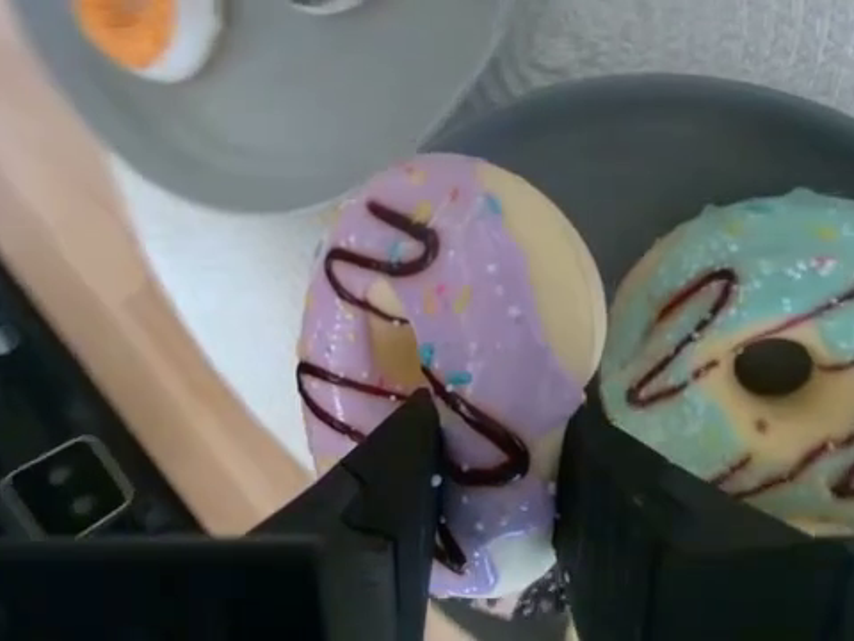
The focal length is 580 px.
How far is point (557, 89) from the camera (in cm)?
14.4
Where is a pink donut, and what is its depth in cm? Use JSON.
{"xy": [418, 239], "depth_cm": 9.9}
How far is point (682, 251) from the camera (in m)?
0.132
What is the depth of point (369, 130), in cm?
18.3
